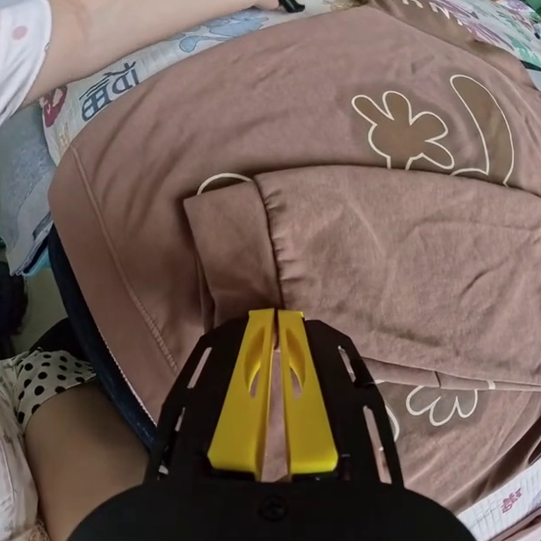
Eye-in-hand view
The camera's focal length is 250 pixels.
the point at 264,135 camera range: 252 millimeters
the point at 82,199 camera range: 260 millimeters
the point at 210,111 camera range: 260 millimeters
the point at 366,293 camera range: 228 millimeters
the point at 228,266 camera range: 228 millimeters
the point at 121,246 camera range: 245 millimeters
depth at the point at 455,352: 216 millimeters
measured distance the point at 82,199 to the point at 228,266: 221 millimeters
